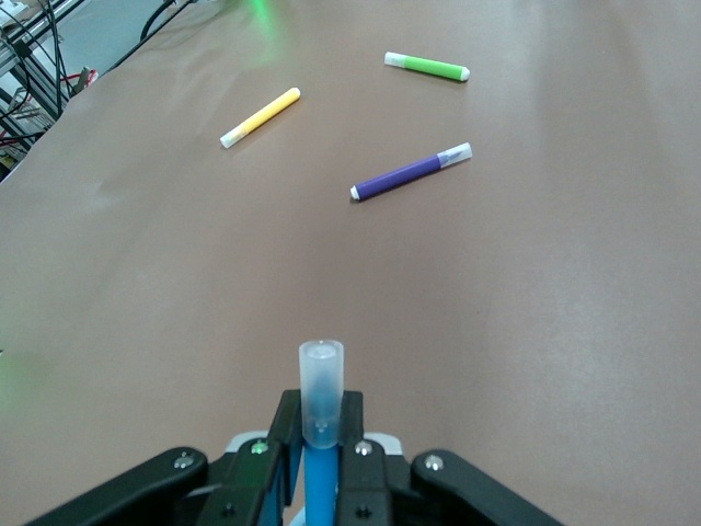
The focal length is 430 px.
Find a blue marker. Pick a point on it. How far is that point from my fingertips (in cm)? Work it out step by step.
Where the fingertips would meet: at (325, 419), depth ≈ 16.4 cm
Blue marker: at (439, 161), depth ≈ 43.8 cm
Forward = object depth - fingertip depth = 43.8 - 16.4 = 27.4 cm
Right of the fingertips ≈ 10.0 cm
Down from the fingertips ≈ -16.6 cm
Straight-line distance = √(forward² + right² + down²) = √(27.4² + 10.0² + (-16.6)²) = 33.6 cm
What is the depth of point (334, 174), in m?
0.480
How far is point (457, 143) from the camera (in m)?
0.461
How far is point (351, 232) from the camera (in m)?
0.421
